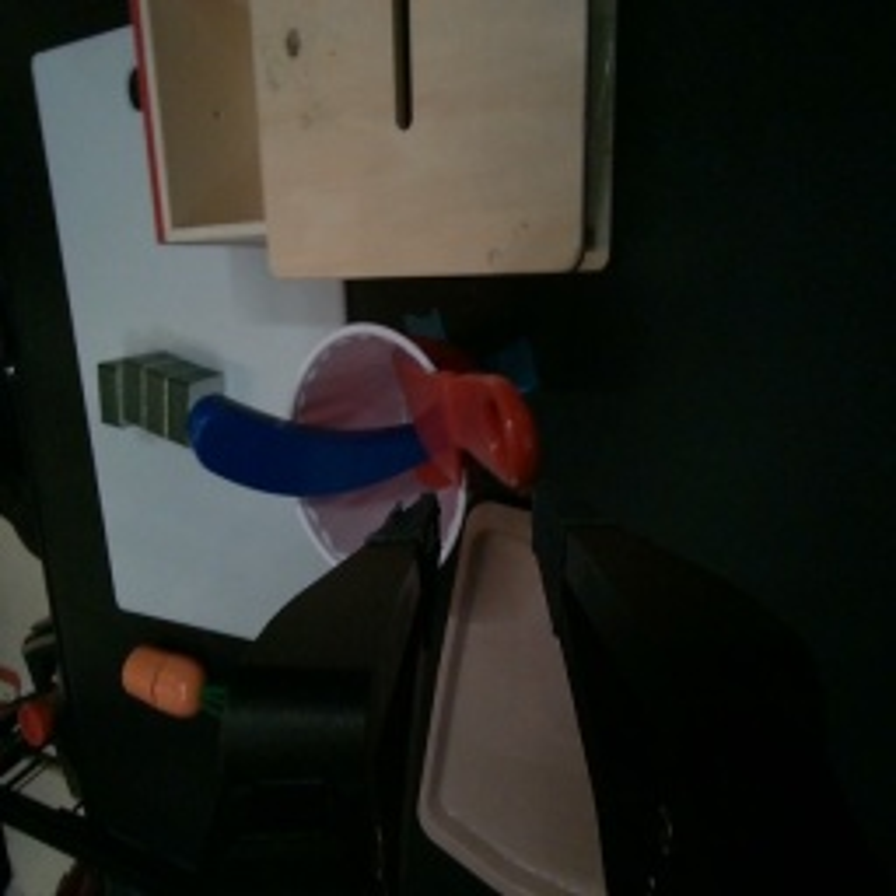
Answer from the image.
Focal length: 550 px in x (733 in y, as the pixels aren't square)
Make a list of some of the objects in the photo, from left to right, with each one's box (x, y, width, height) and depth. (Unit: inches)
white board: [35, 28, 308, 609], 18.8 in
green block: [98, 360, 28, 67], 16.4 in
toy carrot: [122, 644, 106, 74], 18.9 in
green block: [168, 360, 56, 84], 15.5 in
pink cup: [294, 322, 172, 245], 11.7 in
pink tray: [420, 504, 186, 392], 16.0 in

